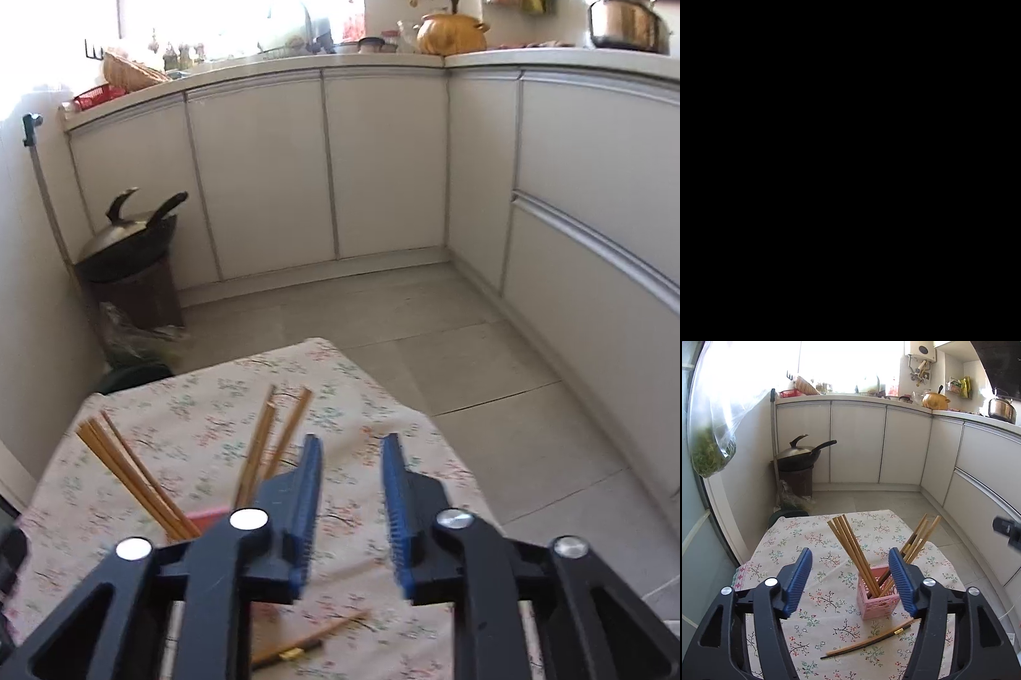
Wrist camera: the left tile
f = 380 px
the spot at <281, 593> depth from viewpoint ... 62 millimetres.
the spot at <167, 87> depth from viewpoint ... 823 millimetres.
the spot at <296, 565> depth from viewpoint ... 67 millimetres.
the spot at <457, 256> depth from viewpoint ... 1275 millimetres.
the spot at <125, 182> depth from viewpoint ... 962 millimetres.
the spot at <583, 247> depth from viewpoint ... 642 millimetres.
